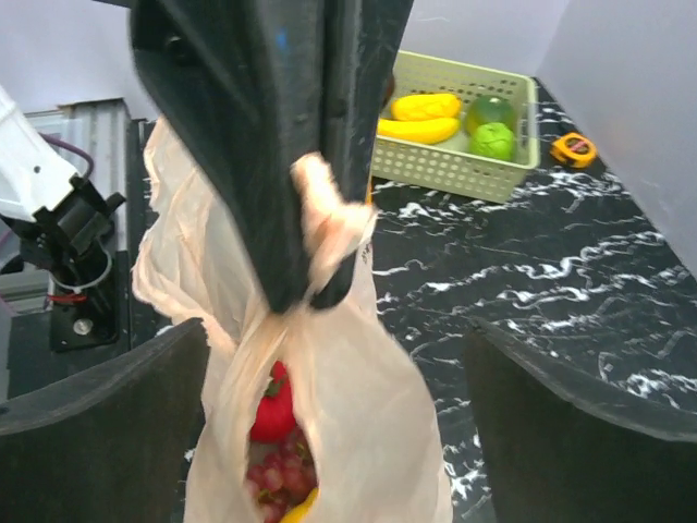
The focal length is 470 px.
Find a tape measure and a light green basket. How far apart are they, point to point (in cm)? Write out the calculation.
Tape measure: at (574, 151), depth ≈ 73.5 cm
Light green basket: at (442, 168), depth ≈ 64.9 cm
Gap in the image plane ≈ 23.1 cm
Depth gap = 73.5 - 64.9 = 8.6 cm
Straight-line distance = sqrt(gap in the image plane^2 + depth gap^2) = sqrt(23.1^2 + 8.6^2) = 24.6 cm
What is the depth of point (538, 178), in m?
0.723
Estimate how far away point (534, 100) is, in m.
0.689
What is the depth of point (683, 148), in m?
0.628
